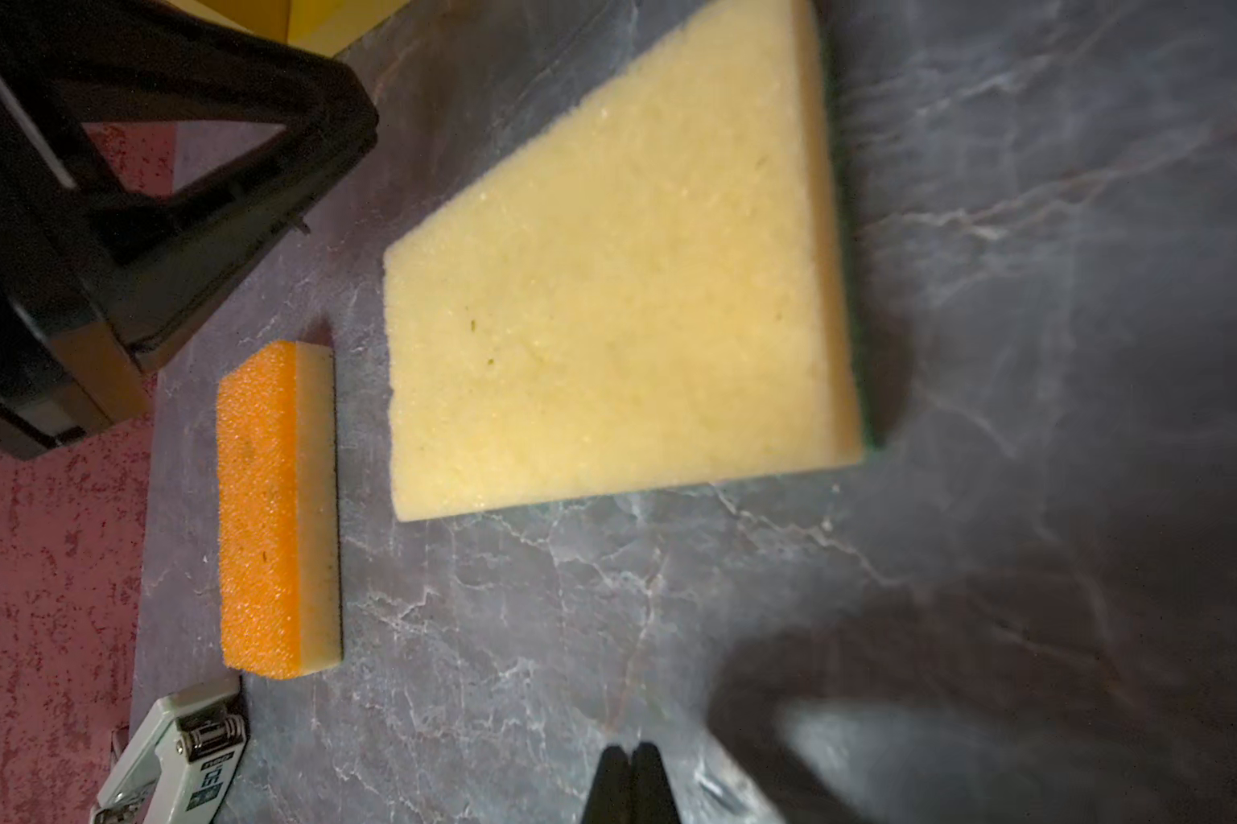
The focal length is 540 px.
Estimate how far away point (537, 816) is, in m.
0.136
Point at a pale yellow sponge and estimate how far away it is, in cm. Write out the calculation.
Position in the image: (617, 296)
Opposite edges: (586, 98), (631, 489)
Apparent span = √((631 - 586)² + (489 - 98)²) = 394 px
Actual span ≈ 7.7 cm
Depth = focal length × actual span / apparent span = 540 × 7.7 / 394 = 10.6 cm
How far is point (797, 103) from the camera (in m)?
0.086
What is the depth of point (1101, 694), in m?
0.070
